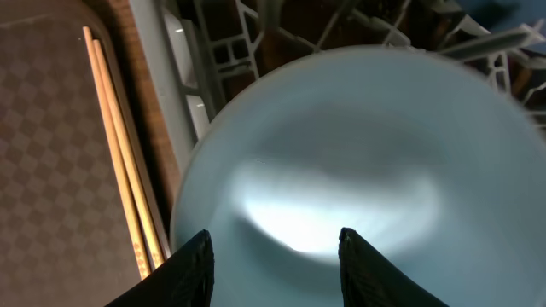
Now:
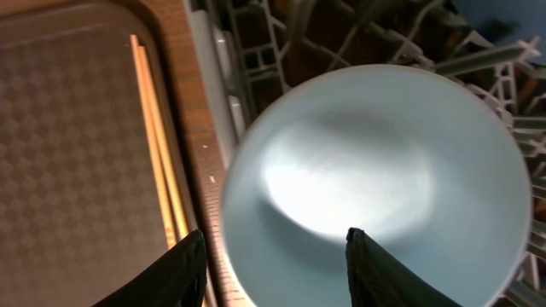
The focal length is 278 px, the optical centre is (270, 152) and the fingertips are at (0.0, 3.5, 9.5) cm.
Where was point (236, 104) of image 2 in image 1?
[200, 104]
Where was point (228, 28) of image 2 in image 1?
[191, 17]
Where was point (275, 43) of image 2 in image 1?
[247, 33]
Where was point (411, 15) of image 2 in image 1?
[397, 2]
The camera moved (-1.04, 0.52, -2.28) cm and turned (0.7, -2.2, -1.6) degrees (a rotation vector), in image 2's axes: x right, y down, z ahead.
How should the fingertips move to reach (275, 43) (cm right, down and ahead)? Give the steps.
Match in image 1: (247, 33)
Lens distortion: small
With the camera's turn undone = (247, 33) rotated by (-0.7, 2.2, 1.6) degrees = (261, 37)
Disparity in x = 261 − 275 = -14 px
Pixels from centre = 261 − 270 = -9 px
Depth = (focal length × move right − pixels from centre × move ahead) / disparity = (278 × (-1.04) − (-9) × (-2.28)) / (-14) = (-289.12 − 20.52) / (-14) = -309.64 / (-14) = 22.1 cm
Right of the camera = (x − centre x) × depth / focal length = (275 − 270) × 22.1 / 278 = 0.4 cm
Down from the camera = (y − centre y) × depth / focal length = (43 − 152) × 22.1 / 278 = -8.7 cm
From the fingertips = (right, down, depth) − fingertips = (0.4, -8.7, 22.1) − (0.0, 3.5, 9.5) = (0.4, -12.2, 12.6) cm
Between the fingers? no
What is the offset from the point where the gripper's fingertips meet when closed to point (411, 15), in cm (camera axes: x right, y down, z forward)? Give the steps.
Match in image 1: (397, 2)
Lens distortion: small
With the camera's turn undone = (397, 2) rotated by (-0.7, 2.2, 1.6) degrees = (413, 7)
Disparity in y = 7 − 15 = -8 px, too small to triangulate
Estimated depth ≈ 20.9 cm
Right of the camera = (x − centre x) × depth / focal length = (411 − 270) × 20.9 / 278 = 10.6 cm
Down from the camera = (y − centre y) × depth / focal length = (15 − 152) × 20.9 / 278 = -10.3 cm
From the fingertips = (right, down, depth) − fingertips = (10.6, -10.3, 20.9) − (0.0, 3.5, 9.5) = (10.6, -13.8, 11.4) cm
Between the fingers? no
